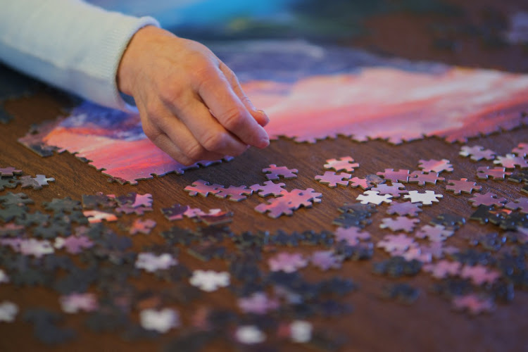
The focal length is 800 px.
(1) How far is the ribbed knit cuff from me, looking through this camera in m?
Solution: ~0.756 metres
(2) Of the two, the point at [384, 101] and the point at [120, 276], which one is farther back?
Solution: The point at [384, 101]
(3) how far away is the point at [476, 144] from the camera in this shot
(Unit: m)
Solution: ~0.790 metres
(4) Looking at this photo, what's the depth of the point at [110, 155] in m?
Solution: ~0.741 metres
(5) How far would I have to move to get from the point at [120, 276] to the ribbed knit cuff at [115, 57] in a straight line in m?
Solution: ~0.256 metres
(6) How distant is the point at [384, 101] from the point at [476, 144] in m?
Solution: ~0.133 metres
